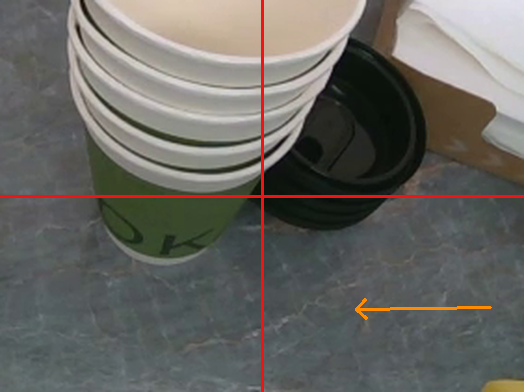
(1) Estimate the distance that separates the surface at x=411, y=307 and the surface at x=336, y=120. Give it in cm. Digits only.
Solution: 10
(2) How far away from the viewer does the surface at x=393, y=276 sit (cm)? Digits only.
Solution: 37
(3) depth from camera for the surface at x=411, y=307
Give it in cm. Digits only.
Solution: 37
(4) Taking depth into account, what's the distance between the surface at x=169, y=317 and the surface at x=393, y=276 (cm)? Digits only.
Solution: 11
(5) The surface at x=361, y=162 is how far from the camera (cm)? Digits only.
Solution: 36
